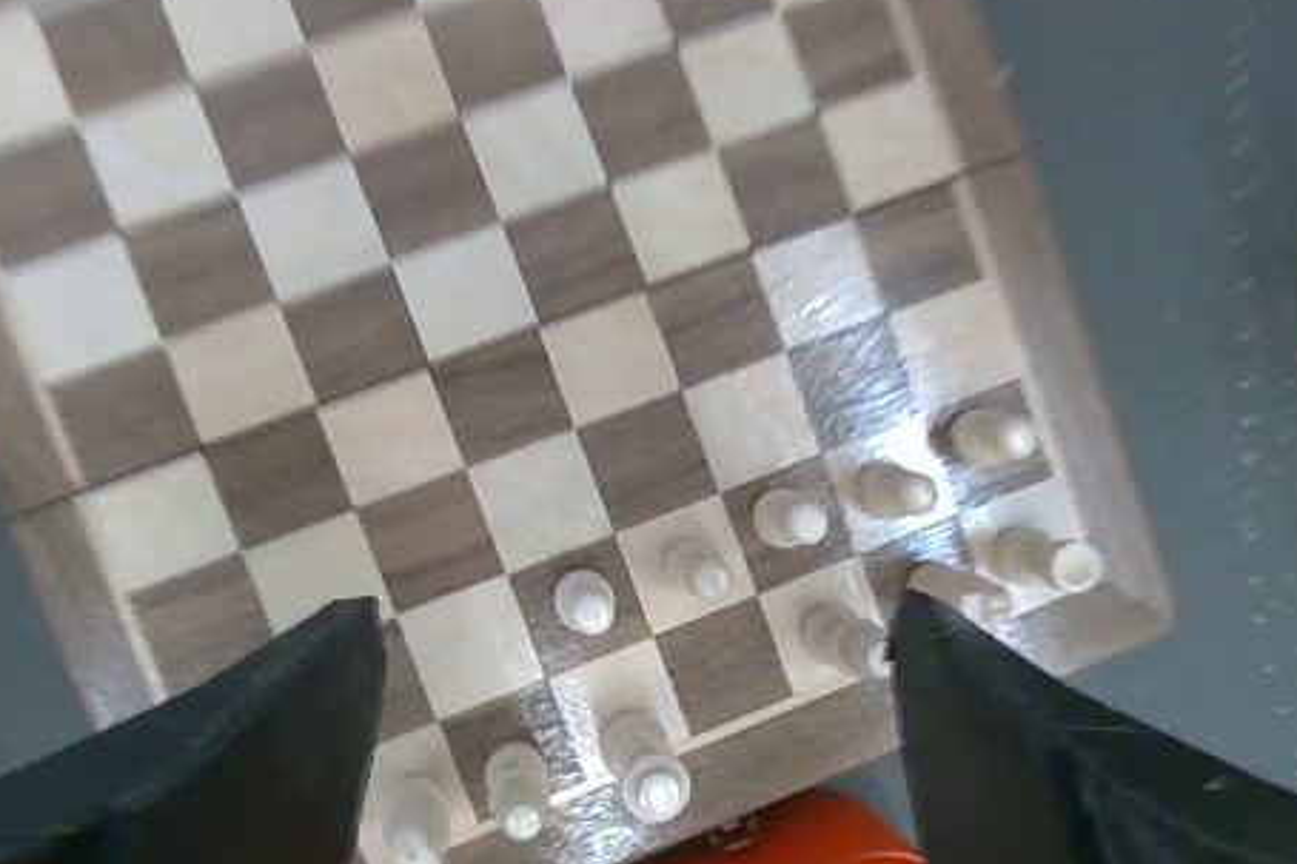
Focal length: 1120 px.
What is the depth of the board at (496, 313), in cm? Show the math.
Real span ≈ 28.6 cm
Opposite edges: (6, 506), (1006, 113)
Span in the image = √((1006 − 6)² + (506 − 113)²) = 1074 px
Distance from the camera = focal length × real span / span in the image = 1120 × 28.6 / 1074 = 29.8 cm
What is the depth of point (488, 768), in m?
0.287
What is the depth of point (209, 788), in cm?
9.2
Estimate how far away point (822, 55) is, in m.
0.303
